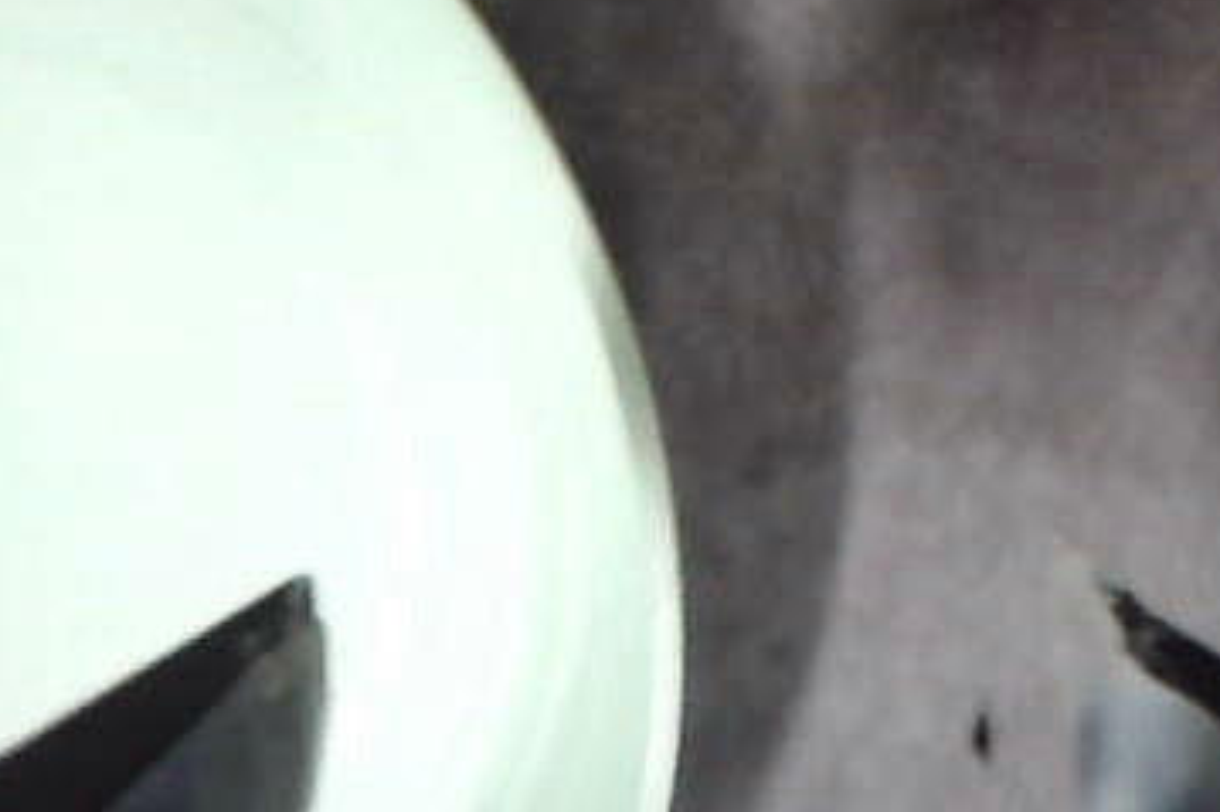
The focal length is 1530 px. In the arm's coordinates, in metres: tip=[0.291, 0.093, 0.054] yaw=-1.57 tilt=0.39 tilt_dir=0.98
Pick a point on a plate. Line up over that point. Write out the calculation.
Plate: at (96, 249)
Where the gripper would land: (819, 494)
Gap right in the image ≈ -0.094 m
Gap up in the image ≈ 0.024 m
Image right, in the arm's axes = (cos(yaw), sin(yaw)) = (cos(-1.57), sin(-1.57)) = (0.001, -1.000)
Image up, in the arm's axes = (-sin(yaw), cos(yaw)) = (1.000, 0.001)
Move = gap right × image right + gap up × image up = -0.094 × (0.001, -1.000) + 0.024 × (1.000, 0.001) = (0.024, 0.094) m
Target = tip + move = (0.291, 0.093) + (0.024, 0.094) = (0.315, 0.187) m
Length of the move = √(0.024² + 0.094²) = 0.097 m
Lined up to begin with (within 0.02 m)? 0.097 ≥ 0.02, so no
